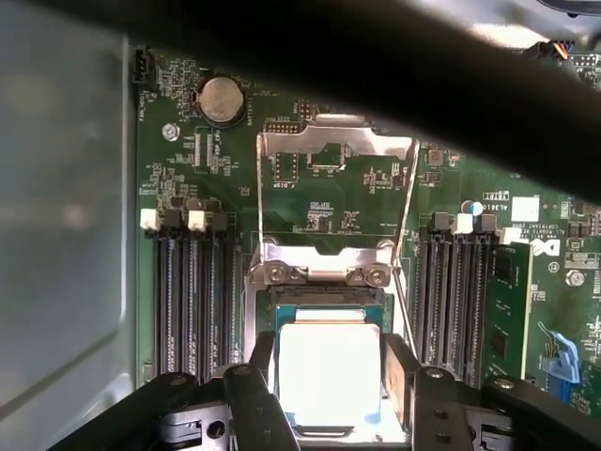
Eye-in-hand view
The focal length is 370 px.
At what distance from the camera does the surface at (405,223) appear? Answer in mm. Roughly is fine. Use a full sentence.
The photo places the surface at (405,223) at a depth of 171 millimetres.

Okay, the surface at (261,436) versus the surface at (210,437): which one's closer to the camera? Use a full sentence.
Between the surface at (261,436) and the surface at (210,437), the one more in the foreground is the surface at (261,436).

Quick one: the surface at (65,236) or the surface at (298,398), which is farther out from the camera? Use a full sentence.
When the surface at (298,398) and the surface at (65,236) are compared by camera distance, the farther is the surface at (298,398).

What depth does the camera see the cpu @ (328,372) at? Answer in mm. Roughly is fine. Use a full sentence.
In camera coordinates, the cpu @ (328,372) has a depth of 147 millimetres.

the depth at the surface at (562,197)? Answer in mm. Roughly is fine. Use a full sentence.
The surface at (562,197) sits 175 millimetres from the camera.

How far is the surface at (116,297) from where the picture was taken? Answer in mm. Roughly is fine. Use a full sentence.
From the look of it, the surface at (116,297) is 164 millimetres from the camera.

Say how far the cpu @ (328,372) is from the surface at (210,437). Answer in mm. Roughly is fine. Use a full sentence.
The actual distance between the cpu @ (328,372) and the surface at (210,437) is close to 61 millimetres.

